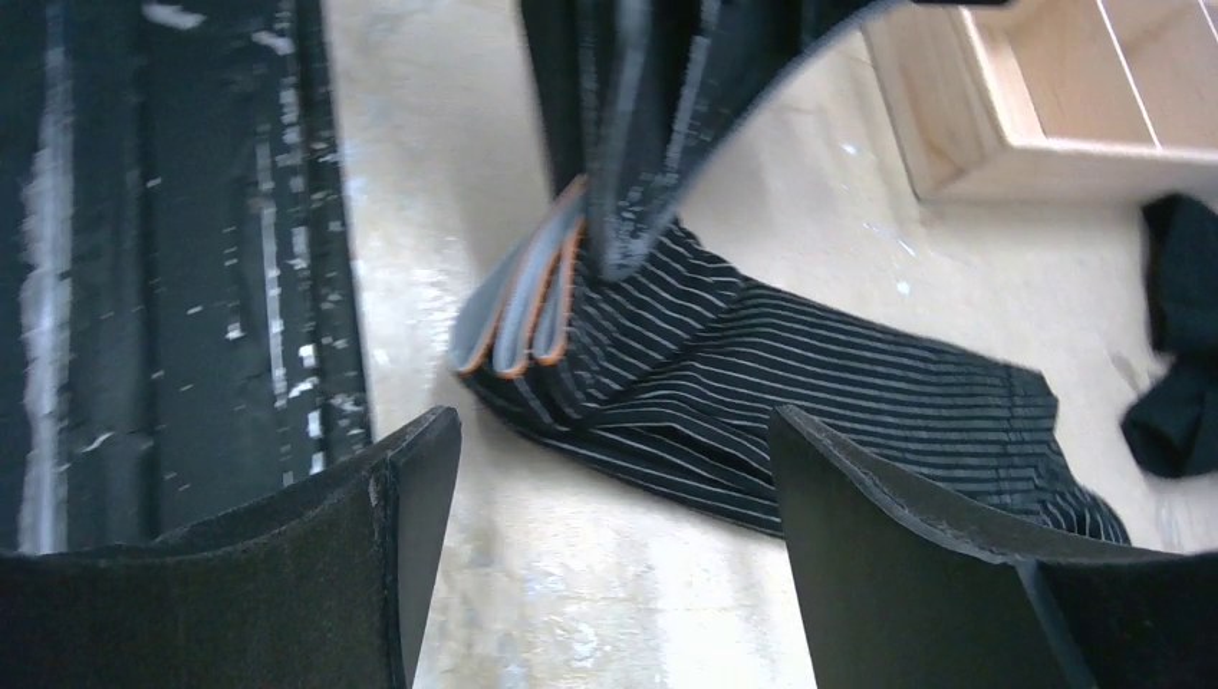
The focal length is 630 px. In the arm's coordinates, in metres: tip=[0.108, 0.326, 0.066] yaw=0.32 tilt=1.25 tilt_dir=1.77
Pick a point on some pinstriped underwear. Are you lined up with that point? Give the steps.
Pinstriped underwear: at (637, 369)
Going straight down, the gripper lands at: (555, 457)
Error right in the picture ≈ 0.025 m
Error up in the picture ≈ 0.030 m
Picture right, in the arm's axes = (cos(yaw), sin(yaw)) = (cos(0.32), sin(0.32)) = (0.949, 0.315)
Picture up, in the arm's axes = (-sin(yaw), cos(yaw)) = (-0.315, 0.949)
Move = error right * picture right + error up * picture up = 0.025 * (0.949, 0.315) + 0.030 * (-0.315, 0.949) = (0.014, 0.036) m
Target = tip + move = (0.108, 0.326) + (0.014, 0.036) = (0.122, 0.362) m
Distance to move = sqrt(0.014^2 + 0.036^2) = 0.039 m
Lined up (within 0.02 m)? 0.039 >= 0.02, so no
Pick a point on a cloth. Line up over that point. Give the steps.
Cloth: at (1169, 424)
Going straight down, the gripper lands at: (555, 457)
Error right in the picture ≈ 0.306 m
Error up in the picture ≈ 0.030 m
Picture right, in the arm's axes = (cos(yaw), sin(yaw)) = (cos(0.32), sin(0.32)) = (0.949, 0.315)
Picture up, in the arm's axes = (-sin(yaw), cos(yaw)) = (-0.315, 0.949)
Move = error right * picture right + error up * picture up = 0.306 * (0.949, 0.315) + 0.030 * (-0.315, 0.949) = (0.281, 0.125) m
Target = tip + move = (0.108, 0.326) + (0.281, 0.125) = (0.389, 0.451) m
Distance to move = sqrt(0.281^2 + 0.125^2) = 0.308 m
Lined up already (within 0.02 m)? 0.308 >= 0.02, so no
